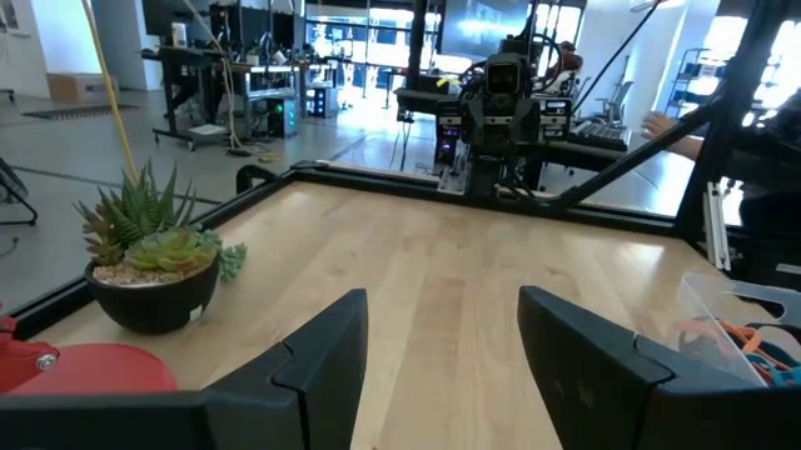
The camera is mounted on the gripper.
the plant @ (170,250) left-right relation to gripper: left
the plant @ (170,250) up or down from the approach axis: down
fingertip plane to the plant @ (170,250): 0.20 meters
